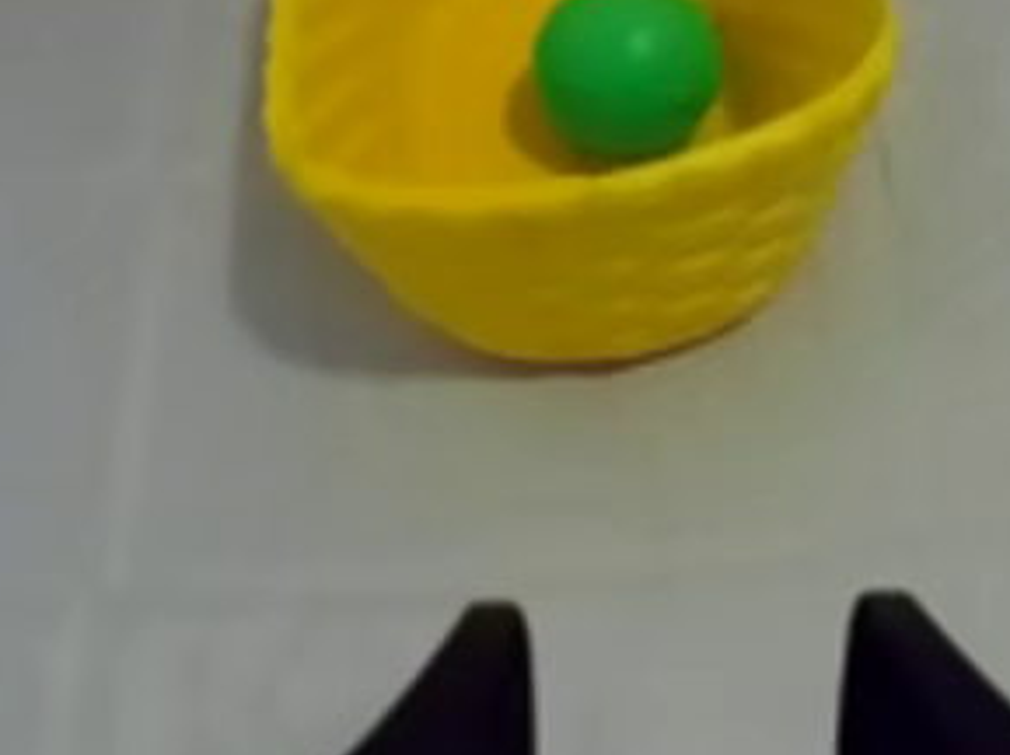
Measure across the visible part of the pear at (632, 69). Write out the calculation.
True span ~ 6.6 cm
Opposite edges: (536, 69), (721, 69)
Apparent span = 721 - 536 = 185 px
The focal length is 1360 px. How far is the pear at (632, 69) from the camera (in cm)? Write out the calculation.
Depth = focal length * true span / apparent span = 1360 * 6.6 / 185 = 48.5 cm
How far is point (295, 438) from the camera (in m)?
0.476
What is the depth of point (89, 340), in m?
0.501
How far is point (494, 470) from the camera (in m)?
0.465
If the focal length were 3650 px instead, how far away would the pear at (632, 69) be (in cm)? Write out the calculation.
Depth = focal length * true span / apparent span = 3650 * 6.6 / 185 = 130.2 cm
